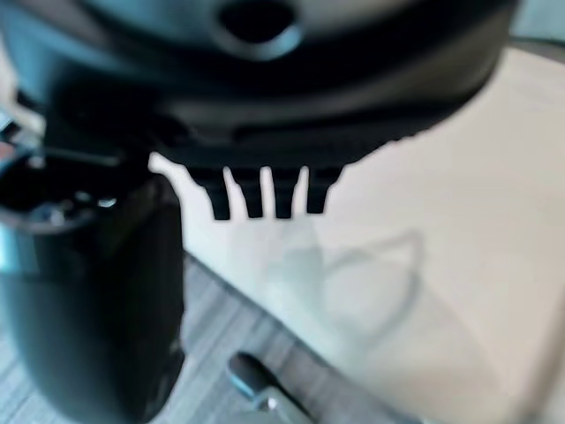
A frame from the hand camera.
A string stretched from the surface at 454,392 to the surface at 306,309 would measure 111 millimeters.
As for the surface at 458,173 and the surface at 198,139, the farther away is the surface at 458,173.
From the look of it, the surface at 495,277 is 190 millimeters from the camera.
From the camera's viewpoint, the closer of the surface at 50,146 and the surface at 503,264 is the surface at 50,146.
In camera coordinates, the surface at 454,392 has a depth of 175 millimeters.
The surface at 306,309 lies at roughly 220 millimeters from the camera.
